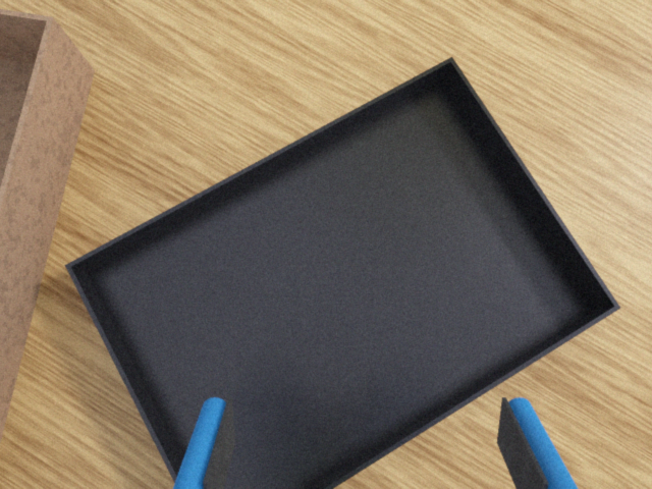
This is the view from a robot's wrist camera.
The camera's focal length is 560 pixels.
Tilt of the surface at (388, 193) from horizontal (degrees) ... 0
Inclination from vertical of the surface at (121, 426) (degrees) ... 90
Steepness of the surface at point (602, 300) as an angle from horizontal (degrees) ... 90
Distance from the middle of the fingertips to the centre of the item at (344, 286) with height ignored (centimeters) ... 4.9
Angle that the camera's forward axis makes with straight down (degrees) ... 11
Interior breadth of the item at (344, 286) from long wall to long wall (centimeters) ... 13.7
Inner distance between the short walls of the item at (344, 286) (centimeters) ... 20.2
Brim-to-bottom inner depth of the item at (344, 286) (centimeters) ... 1.8
